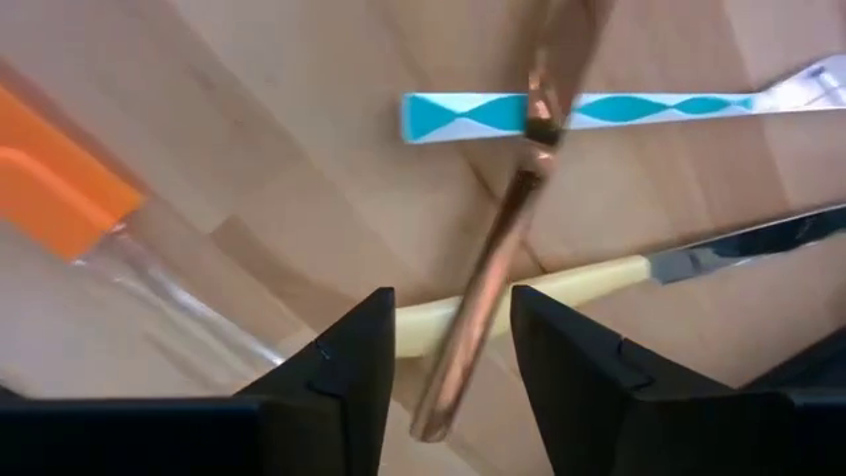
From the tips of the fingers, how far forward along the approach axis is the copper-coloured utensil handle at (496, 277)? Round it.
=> 4 cm
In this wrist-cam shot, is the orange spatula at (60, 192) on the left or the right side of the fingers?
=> Left
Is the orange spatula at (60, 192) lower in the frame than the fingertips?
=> No
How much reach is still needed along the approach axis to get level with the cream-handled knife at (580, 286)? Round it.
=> 5 cm
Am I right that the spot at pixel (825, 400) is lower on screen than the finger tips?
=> Yes
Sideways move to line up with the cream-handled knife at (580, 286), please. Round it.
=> 5 cm right
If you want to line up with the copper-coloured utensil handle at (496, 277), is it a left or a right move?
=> Right
